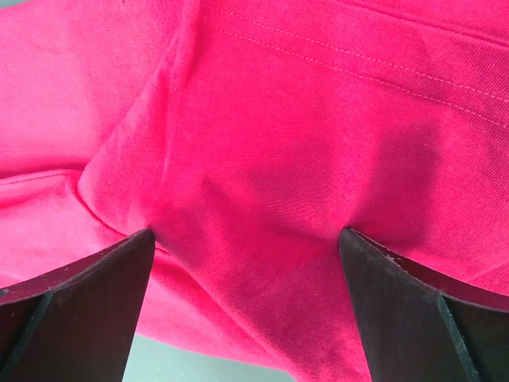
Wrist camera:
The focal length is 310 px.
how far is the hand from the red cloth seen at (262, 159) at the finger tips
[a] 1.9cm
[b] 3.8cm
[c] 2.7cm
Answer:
[b]
